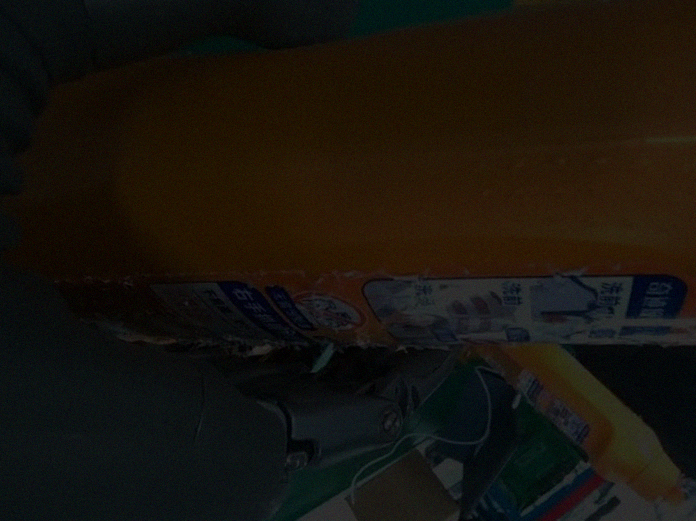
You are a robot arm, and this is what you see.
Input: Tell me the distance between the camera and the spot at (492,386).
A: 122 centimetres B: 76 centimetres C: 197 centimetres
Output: B
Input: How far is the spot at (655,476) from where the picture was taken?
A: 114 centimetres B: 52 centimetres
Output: B
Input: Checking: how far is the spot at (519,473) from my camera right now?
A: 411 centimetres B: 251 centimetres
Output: B
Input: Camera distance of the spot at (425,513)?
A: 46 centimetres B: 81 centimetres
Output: B
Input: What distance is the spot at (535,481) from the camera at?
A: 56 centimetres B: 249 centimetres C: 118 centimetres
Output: B
